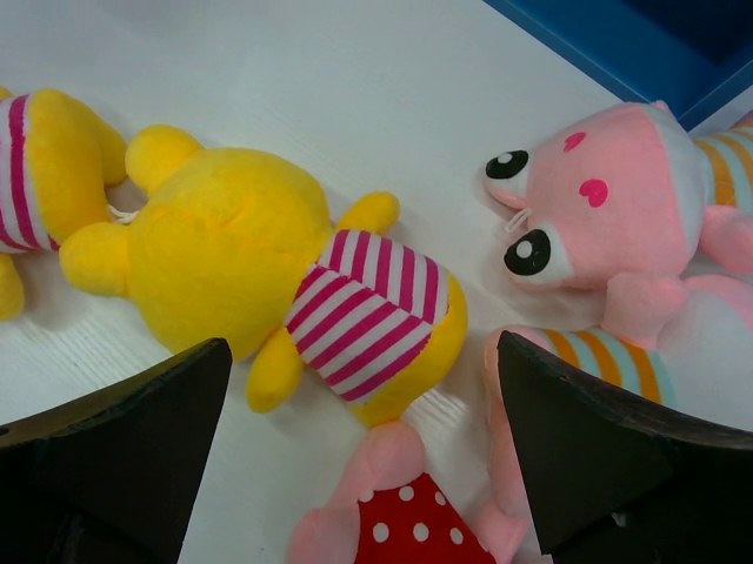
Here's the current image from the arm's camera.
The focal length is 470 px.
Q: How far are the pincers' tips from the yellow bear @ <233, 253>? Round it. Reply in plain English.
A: Straight-line range from the fingertips to the yellow bear @ <233, 253>: 10 cm.
